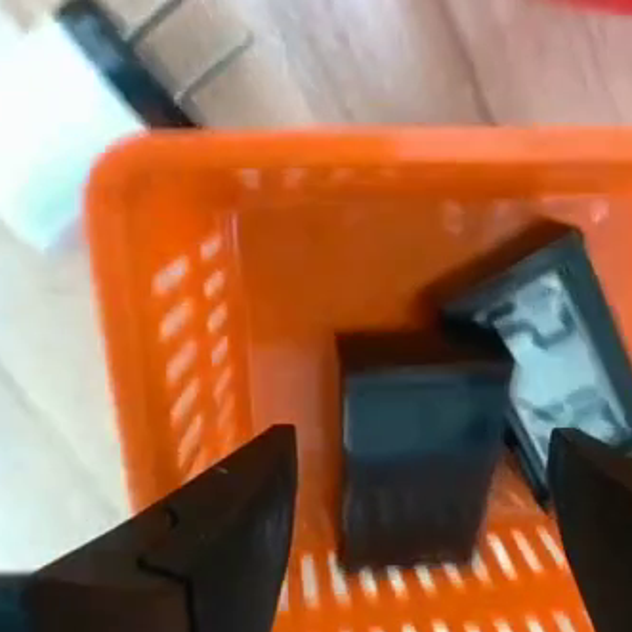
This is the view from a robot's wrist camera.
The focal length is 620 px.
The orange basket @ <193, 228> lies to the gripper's left.
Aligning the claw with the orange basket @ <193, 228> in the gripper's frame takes 0.041 m to the left and 0.037 m up.
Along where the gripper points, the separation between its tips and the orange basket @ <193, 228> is 0.013 m.
